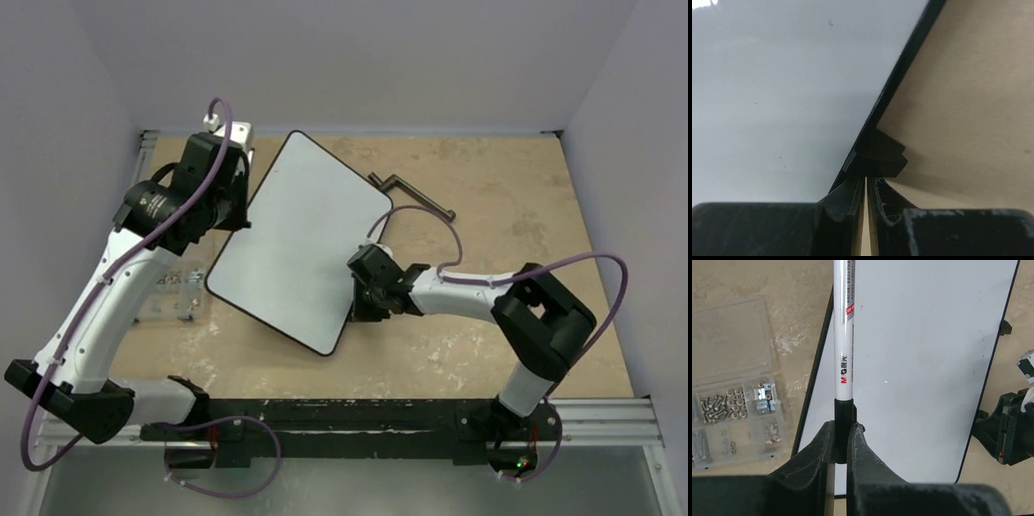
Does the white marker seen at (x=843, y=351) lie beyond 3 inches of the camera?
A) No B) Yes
B)
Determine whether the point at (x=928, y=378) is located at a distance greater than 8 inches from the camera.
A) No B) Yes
B)
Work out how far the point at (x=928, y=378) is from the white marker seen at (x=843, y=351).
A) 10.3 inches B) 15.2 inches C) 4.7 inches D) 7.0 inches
A)
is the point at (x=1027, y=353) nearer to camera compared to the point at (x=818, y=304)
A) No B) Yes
B)
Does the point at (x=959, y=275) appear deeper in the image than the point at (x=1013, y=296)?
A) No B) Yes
A)
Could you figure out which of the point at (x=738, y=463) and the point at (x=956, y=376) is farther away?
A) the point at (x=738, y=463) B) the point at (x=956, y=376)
A)
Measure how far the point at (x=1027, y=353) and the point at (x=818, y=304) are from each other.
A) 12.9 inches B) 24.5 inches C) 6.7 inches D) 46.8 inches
A)
